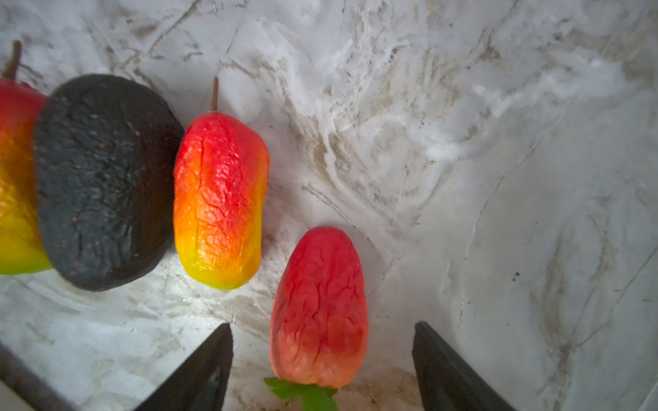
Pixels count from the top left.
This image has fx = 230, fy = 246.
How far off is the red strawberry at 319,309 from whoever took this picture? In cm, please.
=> Around 10.7 centimeters.
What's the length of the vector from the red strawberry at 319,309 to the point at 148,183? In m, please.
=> Around 0.090 meters.
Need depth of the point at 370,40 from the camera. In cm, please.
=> Around 13.4 centimeters.
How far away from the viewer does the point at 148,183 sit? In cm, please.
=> Around 9.5 centimeters.
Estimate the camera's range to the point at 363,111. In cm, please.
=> Around 13.9 centimeters.
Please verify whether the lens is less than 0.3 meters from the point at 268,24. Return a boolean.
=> True
